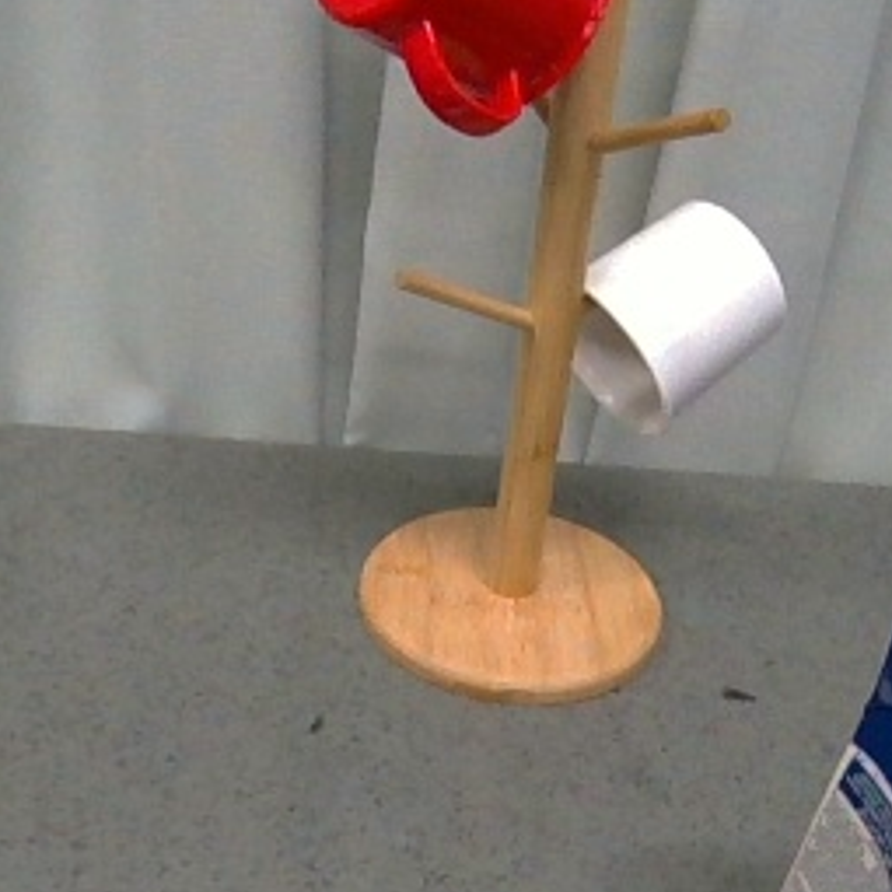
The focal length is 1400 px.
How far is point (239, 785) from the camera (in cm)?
50.6
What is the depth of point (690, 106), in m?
0.595
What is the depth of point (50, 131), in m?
0.645
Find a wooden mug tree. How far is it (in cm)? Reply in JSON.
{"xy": [508, 606], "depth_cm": 58.8}
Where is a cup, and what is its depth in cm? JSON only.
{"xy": [687, 295], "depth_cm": 51.5}
